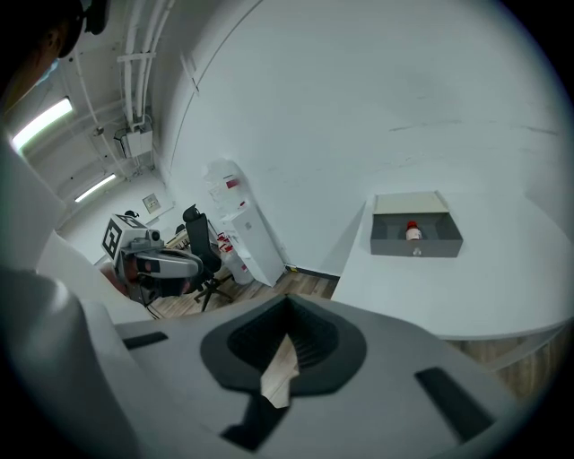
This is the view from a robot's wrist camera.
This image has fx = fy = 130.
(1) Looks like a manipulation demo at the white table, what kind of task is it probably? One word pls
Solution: Picking
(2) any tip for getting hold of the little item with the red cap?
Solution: Grip gently, clear the box walls
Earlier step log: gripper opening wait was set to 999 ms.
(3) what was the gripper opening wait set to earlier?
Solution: The gripper opening wait was set to 999 ms.
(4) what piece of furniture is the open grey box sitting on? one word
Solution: Table
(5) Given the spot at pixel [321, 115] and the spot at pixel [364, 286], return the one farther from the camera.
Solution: spot at pixel [321, 115]
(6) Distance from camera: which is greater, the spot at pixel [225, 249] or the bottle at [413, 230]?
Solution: spot at pixel [225, 249]
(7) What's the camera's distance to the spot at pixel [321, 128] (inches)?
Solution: 22.0
